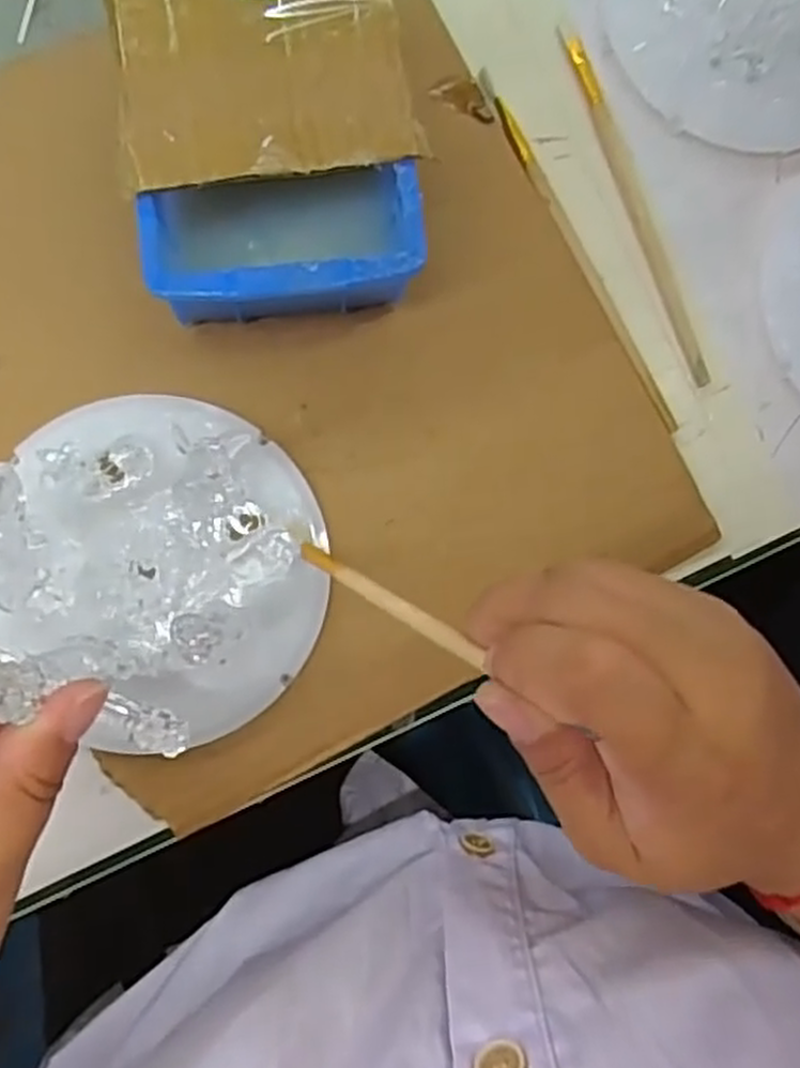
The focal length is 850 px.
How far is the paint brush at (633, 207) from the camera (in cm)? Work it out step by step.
Edges: (569, 31), (708, 385)
Actual size parallel to the image plane ~ 16.1 cm
Size in pixels = sqrt((708 - 569)**2 + (385 - 31)**2) = 380 px
Distance from the camera = focal length * actual size / size in pixels = 850 * 16.1 / 380 = 36.0 cm
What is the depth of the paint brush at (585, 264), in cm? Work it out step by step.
Edges: (482, 72), (674, 432)
Actual size parallel to the image plane ~ 16.8 cm
Size in pixels = sqrt((674 - 482)**2 + (432 - 72)**2) = 408 px
Distance from the camera = focal length * actual size / size in pixels = 850 * 16.8 / 408 = 35.0 cm
